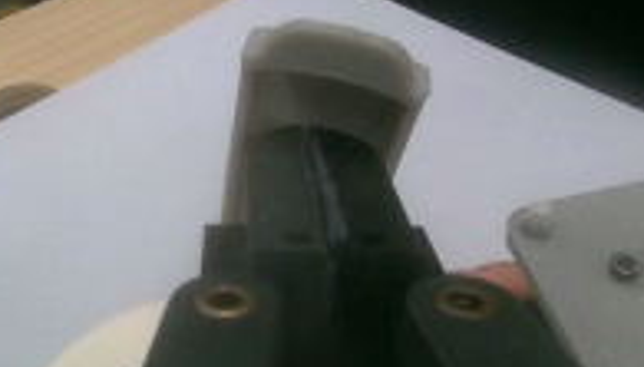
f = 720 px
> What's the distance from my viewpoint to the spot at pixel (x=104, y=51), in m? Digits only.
0.441
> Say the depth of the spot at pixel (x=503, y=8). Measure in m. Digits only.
0.827
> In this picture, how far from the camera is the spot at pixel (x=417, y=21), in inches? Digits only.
20.1
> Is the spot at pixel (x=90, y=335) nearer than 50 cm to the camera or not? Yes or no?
yes
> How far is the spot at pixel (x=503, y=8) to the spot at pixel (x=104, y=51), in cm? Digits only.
52.7
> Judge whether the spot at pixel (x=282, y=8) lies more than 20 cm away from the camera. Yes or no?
yes
